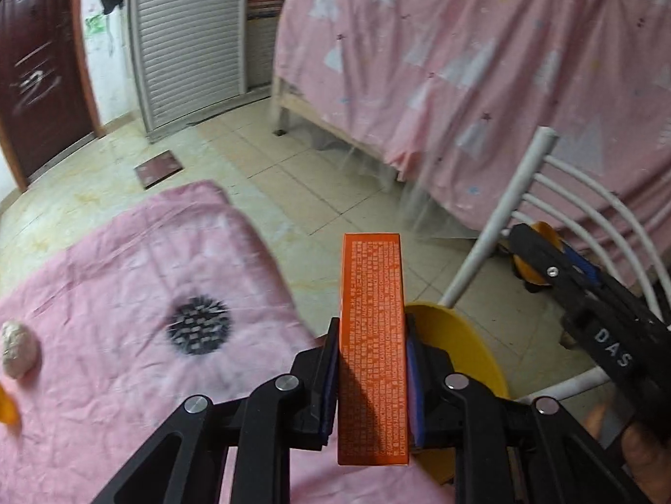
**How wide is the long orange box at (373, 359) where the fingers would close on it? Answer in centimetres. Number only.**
2.3

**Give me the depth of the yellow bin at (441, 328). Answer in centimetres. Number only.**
39.5

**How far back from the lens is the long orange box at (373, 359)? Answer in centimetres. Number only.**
9.9

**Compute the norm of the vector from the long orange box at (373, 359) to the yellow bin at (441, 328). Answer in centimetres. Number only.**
31.8

